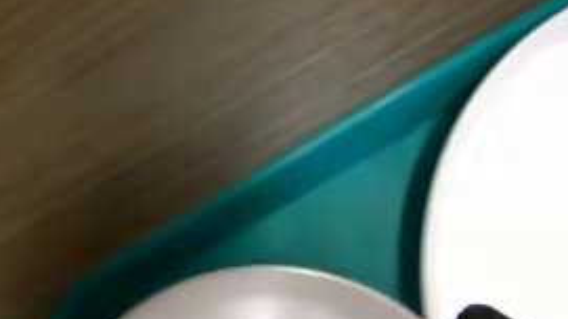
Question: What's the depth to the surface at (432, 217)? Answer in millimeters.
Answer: Roughly 216 mm

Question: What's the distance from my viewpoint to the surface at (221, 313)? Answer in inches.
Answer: Roughly 7.1 in

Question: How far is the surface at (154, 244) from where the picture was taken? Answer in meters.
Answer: Roughly 0.217 m

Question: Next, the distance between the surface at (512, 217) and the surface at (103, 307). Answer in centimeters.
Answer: Roughly 13.4 cm

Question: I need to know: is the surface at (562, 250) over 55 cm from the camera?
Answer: No

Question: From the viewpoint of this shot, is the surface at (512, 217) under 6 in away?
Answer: No

